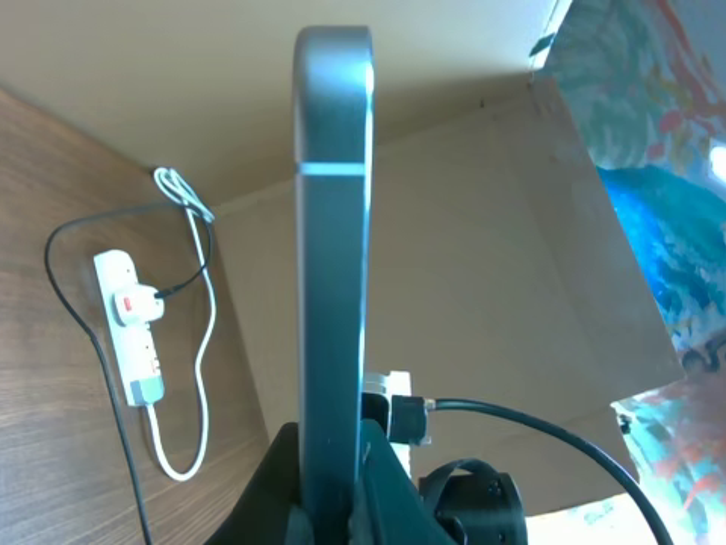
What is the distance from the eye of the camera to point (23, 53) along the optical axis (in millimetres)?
513

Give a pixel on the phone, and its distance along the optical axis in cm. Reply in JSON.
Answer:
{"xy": [333, 227], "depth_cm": 6.0}

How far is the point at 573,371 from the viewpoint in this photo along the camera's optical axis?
35.73 inches

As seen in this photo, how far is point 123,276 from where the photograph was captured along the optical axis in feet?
2.020

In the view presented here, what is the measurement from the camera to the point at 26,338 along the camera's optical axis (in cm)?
46.6

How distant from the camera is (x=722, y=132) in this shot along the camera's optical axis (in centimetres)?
229.1

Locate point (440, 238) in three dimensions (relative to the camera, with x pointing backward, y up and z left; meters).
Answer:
(-0.977, 0.067, -0.151)

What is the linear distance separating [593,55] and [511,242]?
77.99 inches

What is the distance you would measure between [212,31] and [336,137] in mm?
626

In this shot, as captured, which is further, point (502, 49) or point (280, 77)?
point (502, 49)

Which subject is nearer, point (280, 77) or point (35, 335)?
point (35, 335)

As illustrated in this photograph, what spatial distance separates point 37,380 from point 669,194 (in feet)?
8.336

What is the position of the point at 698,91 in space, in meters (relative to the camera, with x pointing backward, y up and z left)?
(-2.336, 0.830, -1.534)

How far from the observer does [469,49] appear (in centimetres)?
82.8

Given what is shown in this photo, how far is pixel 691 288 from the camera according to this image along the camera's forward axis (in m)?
2.230

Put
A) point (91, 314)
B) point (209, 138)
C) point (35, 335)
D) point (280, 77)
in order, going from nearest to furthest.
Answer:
point (35, 335)
point (91, 314)
point (280, 77)
point (209, 138)

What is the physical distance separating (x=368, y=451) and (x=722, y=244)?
8.742ft

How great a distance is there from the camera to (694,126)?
2.314 metres
